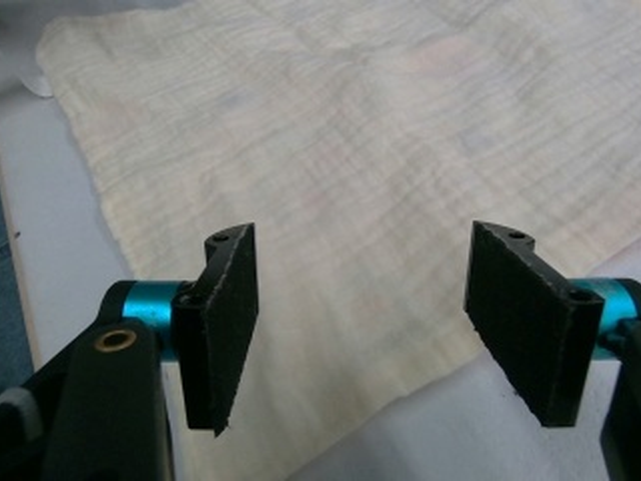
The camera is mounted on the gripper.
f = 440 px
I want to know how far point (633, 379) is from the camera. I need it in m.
The camera is 0.06 meters from point (633, 379).

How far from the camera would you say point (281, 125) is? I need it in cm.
Point (281, 125) sits about 21 centimeters away.

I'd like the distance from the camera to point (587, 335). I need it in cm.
7 centimeters from the camera.

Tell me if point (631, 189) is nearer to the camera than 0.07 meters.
no

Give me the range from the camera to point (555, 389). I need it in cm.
About 7 centimeters.

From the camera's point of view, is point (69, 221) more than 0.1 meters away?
yes

